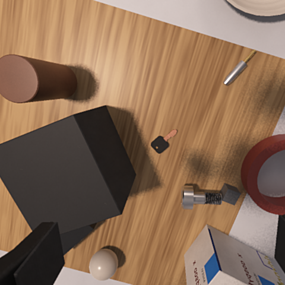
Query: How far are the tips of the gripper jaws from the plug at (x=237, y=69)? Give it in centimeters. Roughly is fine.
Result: about 21cm
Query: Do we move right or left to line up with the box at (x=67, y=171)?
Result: left
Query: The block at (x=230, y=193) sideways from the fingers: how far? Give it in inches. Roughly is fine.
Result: right by 3in
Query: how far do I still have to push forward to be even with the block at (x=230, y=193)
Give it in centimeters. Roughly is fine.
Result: about 17cm
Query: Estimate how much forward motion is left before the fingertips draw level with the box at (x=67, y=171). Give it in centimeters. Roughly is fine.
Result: about 10cm
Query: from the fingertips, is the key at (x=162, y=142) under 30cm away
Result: yes
